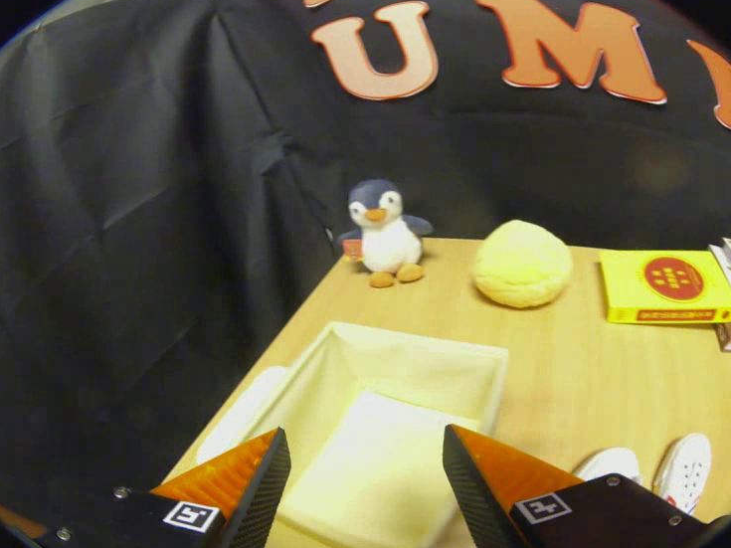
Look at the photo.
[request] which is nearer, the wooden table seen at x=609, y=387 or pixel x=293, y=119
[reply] wooden table seen at x=609, y=387
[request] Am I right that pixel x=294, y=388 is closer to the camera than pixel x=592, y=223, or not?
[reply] Yes
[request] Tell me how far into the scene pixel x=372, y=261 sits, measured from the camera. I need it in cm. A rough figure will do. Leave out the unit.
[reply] 63
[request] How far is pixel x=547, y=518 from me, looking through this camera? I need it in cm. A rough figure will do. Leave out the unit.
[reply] 5
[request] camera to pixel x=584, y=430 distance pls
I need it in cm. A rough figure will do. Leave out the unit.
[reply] 29
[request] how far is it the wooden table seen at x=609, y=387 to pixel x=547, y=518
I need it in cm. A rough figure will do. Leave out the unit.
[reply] 40
